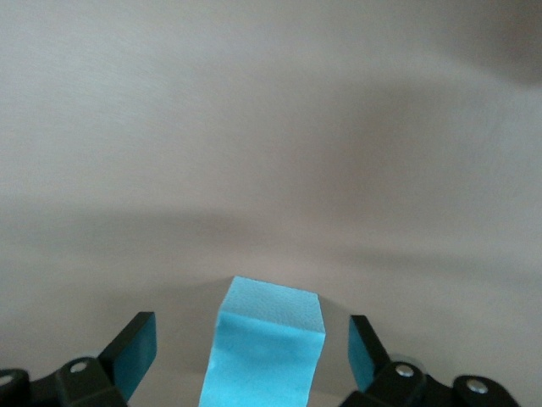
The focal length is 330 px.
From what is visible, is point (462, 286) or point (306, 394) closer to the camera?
point (306, 394)

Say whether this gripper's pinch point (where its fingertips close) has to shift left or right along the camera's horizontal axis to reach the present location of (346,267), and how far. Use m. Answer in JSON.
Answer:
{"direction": "right", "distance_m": 0.059}

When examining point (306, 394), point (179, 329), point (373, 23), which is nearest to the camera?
point (306, 394)

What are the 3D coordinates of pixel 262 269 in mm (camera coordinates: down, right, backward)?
(42, -7, -223)

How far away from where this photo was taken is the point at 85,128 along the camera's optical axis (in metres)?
0.22

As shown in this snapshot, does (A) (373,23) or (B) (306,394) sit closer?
(B) (306,394)

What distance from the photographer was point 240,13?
0.20m

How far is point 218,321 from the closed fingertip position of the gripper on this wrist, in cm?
1.9

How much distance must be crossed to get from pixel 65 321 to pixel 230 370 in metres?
0.14

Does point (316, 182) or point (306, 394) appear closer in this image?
point (306, 394)

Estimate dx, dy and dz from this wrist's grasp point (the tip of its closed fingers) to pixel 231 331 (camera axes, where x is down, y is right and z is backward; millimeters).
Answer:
(2, -12, -6)

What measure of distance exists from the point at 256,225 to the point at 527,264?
18.0 cm

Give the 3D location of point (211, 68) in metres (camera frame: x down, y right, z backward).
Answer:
(-0.089, -0.040, -0.209)

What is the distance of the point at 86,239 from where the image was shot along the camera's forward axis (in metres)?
0.23

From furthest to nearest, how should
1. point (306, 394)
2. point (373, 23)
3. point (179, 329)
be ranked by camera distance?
point (179, 329) > point (373, 23) > point (306, 394)

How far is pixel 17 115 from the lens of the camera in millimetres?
219

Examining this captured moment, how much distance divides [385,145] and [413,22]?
7.6 cm

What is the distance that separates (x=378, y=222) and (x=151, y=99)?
16.9 centimetres

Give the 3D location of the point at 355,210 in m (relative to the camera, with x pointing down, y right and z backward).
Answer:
(0.002, 0.053, -0.215)

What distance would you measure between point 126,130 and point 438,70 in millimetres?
203

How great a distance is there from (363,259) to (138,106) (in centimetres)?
17.9

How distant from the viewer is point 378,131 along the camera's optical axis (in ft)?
0.68

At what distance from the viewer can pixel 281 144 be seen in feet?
0.69

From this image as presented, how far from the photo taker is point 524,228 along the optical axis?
211 mm

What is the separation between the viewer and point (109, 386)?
90mm

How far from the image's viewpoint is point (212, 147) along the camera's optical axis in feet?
0.70

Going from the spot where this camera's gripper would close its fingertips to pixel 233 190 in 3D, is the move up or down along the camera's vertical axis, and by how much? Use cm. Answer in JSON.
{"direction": "up", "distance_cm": 7.3}
